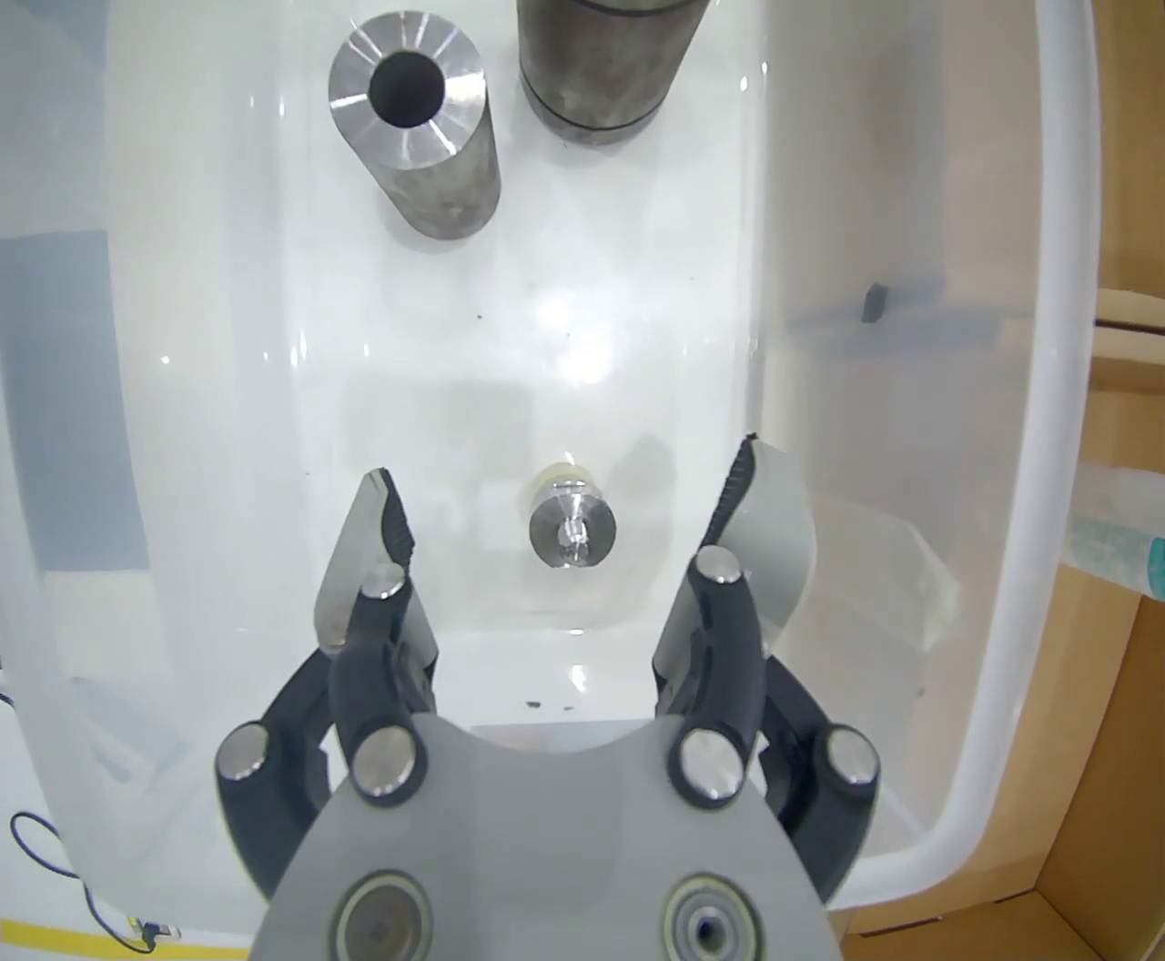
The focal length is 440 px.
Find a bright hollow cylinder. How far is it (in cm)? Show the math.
Position in the image: (420, 138)
Edge pixels: (343, 138), (490, 115)
Span in the image = √((490 - 343)² + (138 - 115)²) = 149 px
Physical span ≈ 3.5 cm
Depth = focal length × physical span / span in the image = 440 × 3.5 / 149 = 10.3 cm
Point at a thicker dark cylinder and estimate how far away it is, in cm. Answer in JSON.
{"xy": [602, 64], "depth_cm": 10.8}
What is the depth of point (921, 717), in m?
0.096
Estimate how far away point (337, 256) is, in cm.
14.8
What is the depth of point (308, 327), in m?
0.151
